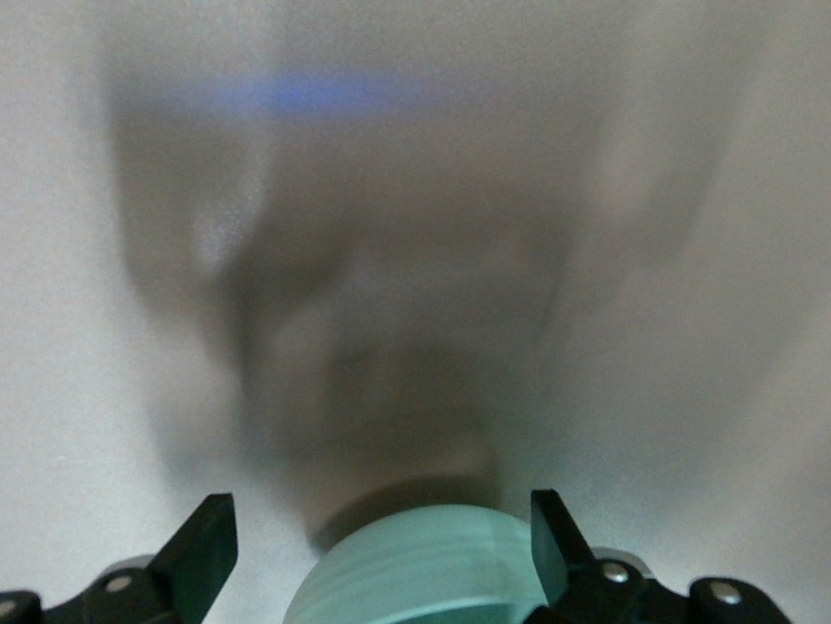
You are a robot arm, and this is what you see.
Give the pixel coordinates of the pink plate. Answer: no pink plate visible
Compute the left/right, up/down and forward/back components of the move to the green bowl located at [416, 572], in the hand frame. Measure in cm. Just the number. Use signs: + is right and down and forward. Answer: [1, 2, -1]
